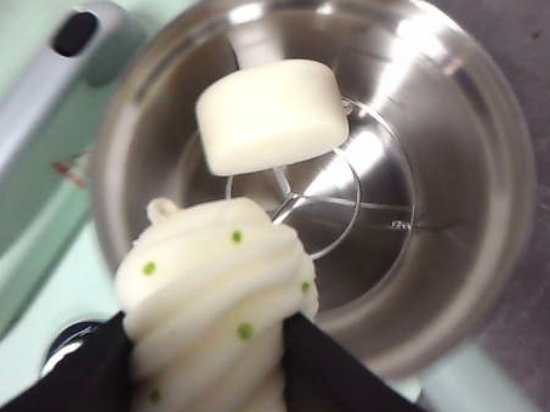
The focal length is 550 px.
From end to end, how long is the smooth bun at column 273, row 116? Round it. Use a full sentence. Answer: The estimate for the length of the smooth bun at column 273, row 116 is 6 centimetres.
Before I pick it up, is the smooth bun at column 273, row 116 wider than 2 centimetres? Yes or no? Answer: yes
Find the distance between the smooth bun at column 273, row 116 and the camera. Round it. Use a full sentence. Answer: Looking through the camera, the smooth bun at column 273, row 116 is about 22 centimetres away.
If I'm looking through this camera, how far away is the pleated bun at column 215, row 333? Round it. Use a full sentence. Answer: The z-distance from the camera to the pleated bun at column 215, row 333 is 11 centimetres.
